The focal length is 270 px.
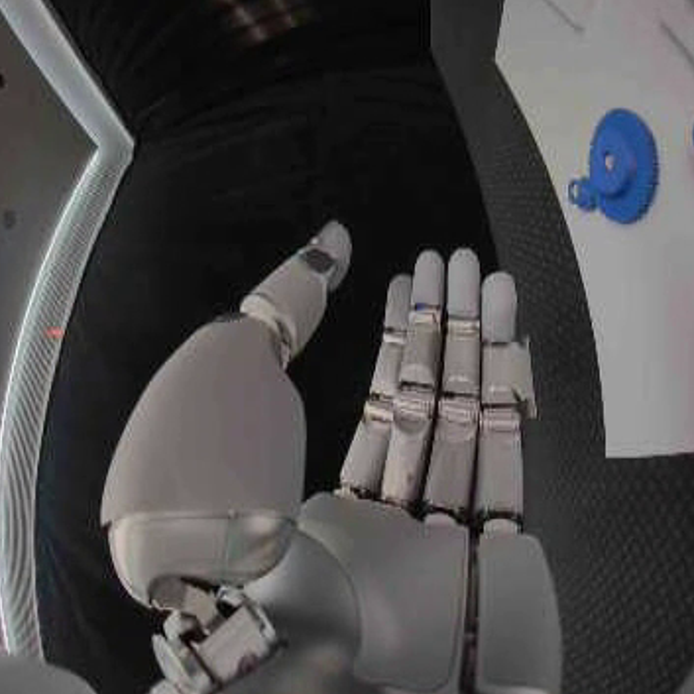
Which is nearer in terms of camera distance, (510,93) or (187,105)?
(510,93)

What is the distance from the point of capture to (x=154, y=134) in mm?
1156

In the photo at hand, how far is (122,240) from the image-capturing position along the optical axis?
0.973 meters

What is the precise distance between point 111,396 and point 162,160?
981 millimetres

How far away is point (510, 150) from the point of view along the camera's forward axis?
260 mm

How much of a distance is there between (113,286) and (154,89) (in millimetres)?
935

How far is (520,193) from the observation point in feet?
0.844

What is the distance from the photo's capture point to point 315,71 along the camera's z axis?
99.3 centimetres

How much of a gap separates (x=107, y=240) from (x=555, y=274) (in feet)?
5.569

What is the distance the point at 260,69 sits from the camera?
99.7cm

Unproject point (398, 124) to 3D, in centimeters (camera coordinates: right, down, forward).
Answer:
(19.0, -62.5, 82.1)

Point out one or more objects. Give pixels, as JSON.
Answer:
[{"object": "gear", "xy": [622, 175]}]

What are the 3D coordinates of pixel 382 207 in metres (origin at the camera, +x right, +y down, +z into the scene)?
(0.106, -0.325, 0.744)

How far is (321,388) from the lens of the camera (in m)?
0.651

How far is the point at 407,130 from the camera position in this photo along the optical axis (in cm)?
80.7

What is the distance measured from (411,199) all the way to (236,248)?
1.835ft

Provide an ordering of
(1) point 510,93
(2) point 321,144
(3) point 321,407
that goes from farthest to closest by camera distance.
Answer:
(2) point 321,144 → (3) point 321,407 → (1) point 510,93
